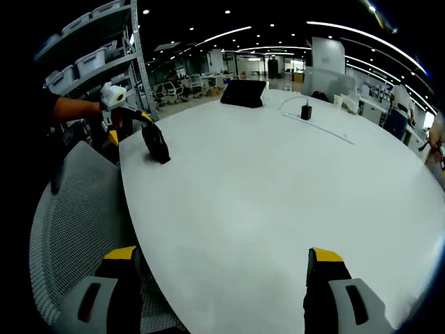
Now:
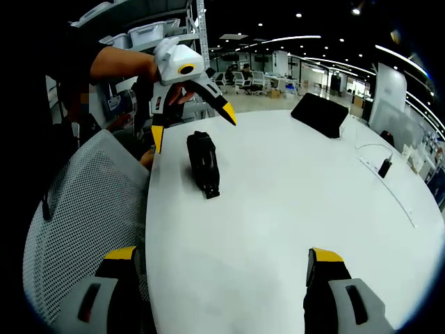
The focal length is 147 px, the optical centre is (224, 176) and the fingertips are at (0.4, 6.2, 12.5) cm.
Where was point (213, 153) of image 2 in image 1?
[160, 133]
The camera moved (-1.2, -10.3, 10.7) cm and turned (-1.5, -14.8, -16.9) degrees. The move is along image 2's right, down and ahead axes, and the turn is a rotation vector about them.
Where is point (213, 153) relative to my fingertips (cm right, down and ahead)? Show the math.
In image 1: (160, 133)
Lens distortion: too large to triangulate
Depth: about 24.8 cm
Right of the camera = (x - centre x) * depth / focal length = (213 - 224) * 24.8 / 147 = -1.9 cm
Down from the camera = (y - centre y) * depth / focal length = (153 - 176) * 24.8 / 147 = -3.9 cm
From the fingertips = (right, down, depth) - fingertips = (-1.9, -3.9, 24.8) - (0.4, 6.2, 12.5) = (-2.3, -10.1, 12.3) cm
Would closing now pinch that exact spot? no
